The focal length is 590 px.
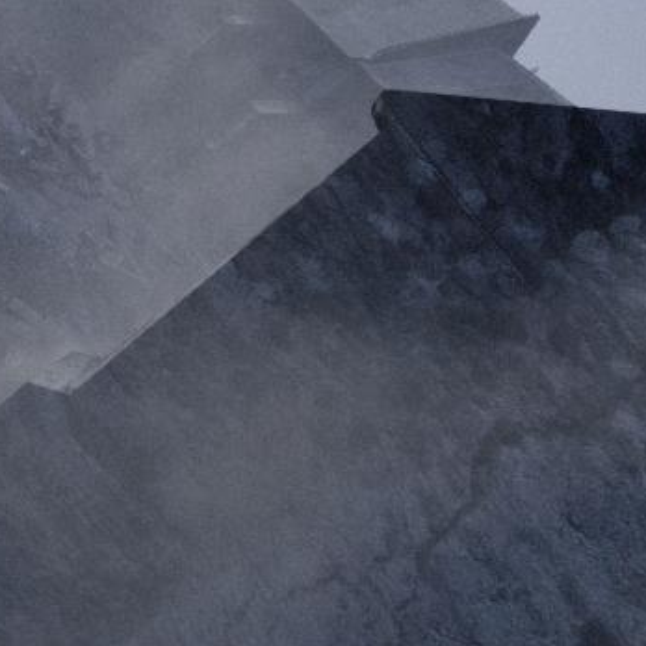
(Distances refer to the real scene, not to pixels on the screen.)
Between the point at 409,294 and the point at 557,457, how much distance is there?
3.40ft

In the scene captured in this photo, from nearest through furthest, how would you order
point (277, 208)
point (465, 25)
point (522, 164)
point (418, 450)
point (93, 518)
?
1. point (522, 164)
2. point (418, 450)
3. point (93, 518)
4. point (277, 208)
5. point (465, 25)

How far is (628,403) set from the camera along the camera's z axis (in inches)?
117

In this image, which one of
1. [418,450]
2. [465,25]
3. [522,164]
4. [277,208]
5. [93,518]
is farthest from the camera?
[465,25]

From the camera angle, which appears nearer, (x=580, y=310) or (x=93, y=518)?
(x=580, y=310)

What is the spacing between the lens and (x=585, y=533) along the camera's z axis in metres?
2.93

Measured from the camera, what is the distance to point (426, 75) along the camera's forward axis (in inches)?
724

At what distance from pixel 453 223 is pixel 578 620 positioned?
186cm

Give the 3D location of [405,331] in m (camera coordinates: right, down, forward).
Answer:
(0.43, 0.02, 3.26)

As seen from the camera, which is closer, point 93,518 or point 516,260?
point 516,260

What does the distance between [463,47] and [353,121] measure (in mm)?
5408

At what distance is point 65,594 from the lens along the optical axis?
143 inches

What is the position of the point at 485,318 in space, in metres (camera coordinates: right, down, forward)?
(0.85, -0.05, 3.26)

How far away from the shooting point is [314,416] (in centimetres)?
340

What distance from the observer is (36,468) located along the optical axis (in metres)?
3.42

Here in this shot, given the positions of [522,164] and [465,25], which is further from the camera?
[465,25]

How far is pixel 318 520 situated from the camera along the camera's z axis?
3.38 m

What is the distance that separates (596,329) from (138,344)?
238cm

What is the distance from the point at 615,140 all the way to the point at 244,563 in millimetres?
2965

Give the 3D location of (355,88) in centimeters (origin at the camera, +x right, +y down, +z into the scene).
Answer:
(101, -746, 1809)

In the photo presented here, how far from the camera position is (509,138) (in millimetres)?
2979

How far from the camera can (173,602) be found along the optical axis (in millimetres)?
3575

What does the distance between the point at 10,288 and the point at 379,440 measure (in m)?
6.04
